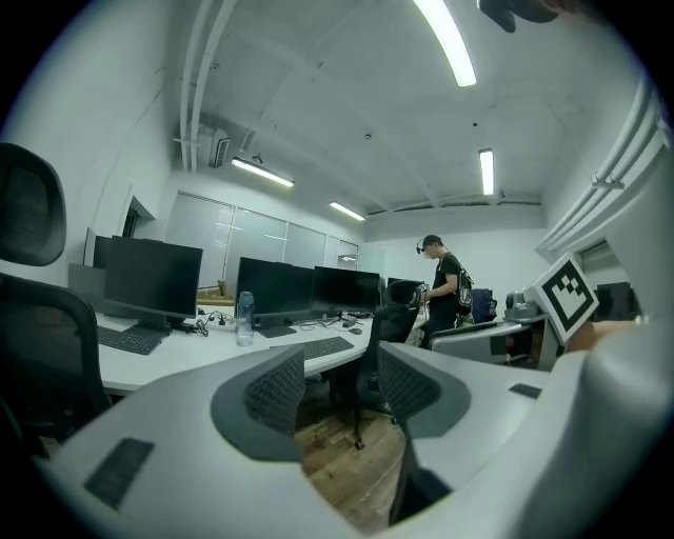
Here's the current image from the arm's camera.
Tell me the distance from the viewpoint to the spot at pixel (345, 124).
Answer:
81.8 in.
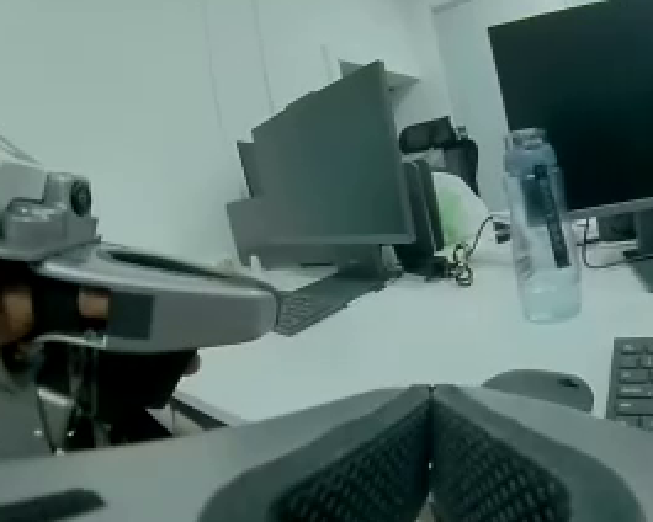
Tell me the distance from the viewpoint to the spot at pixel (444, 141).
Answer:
72.6 in.
